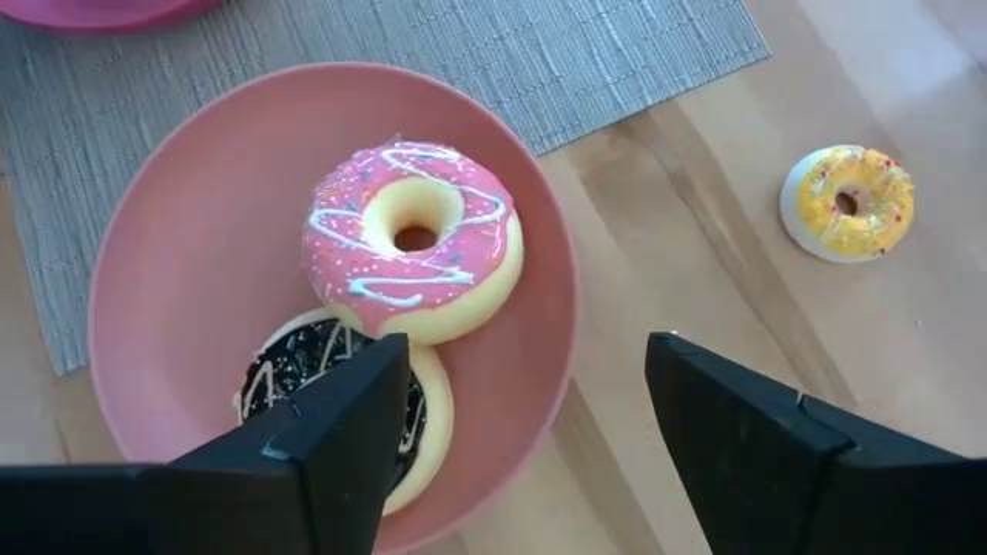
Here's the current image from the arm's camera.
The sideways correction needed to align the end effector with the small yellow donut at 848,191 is 5.5 in right.
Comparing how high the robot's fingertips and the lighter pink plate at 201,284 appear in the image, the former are lower.
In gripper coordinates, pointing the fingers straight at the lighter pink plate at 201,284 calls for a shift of 5.5 in left and 1.0 in down.
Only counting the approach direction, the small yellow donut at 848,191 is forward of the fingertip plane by 4.4 in.
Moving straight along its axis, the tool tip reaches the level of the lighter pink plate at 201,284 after 4.4 in.
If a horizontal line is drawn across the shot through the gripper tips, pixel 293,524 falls below it.
